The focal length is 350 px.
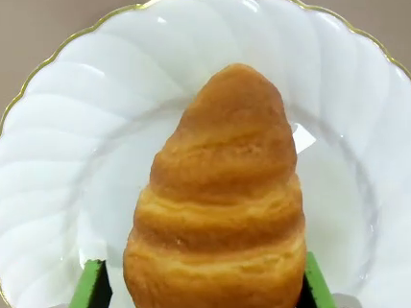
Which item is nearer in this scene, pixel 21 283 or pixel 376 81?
pixel 376 81

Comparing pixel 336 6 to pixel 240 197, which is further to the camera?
pixel 336 6

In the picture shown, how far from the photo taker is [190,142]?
0.365ft

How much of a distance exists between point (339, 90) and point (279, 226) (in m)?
0.057

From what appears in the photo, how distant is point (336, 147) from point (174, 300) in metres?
0.085

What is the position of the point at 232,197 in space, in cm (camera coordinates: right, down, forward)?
(0.8, 1.3, 10.5)

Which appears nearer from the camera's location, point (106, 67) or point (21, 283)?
point (106, 67)

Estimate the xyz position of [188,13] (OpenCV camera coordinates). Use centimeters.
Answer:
(-0.5, -4.9, 11.5)

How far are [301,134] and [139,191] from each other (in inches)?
2.70

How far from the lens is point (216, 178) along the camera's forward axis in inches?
4.14

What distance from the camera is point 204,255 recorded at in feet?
0.340

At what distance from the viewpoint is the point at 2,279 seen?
0.143m

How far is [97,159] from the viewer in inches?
5.26

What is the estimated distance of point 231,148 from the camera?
105mm

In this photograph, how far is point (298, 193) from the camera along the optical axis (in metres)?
0.115

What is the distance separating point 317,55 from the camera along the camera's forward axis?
0.392 ft

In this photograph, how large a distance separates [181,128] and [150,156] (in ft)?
0.080

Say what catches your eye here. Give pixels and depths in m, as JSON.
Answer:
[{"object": "round white plate", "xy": [65, 125], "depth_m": 0.127}, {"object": "golden-brown croissant", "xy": [216, 222], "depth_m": 0.104}]
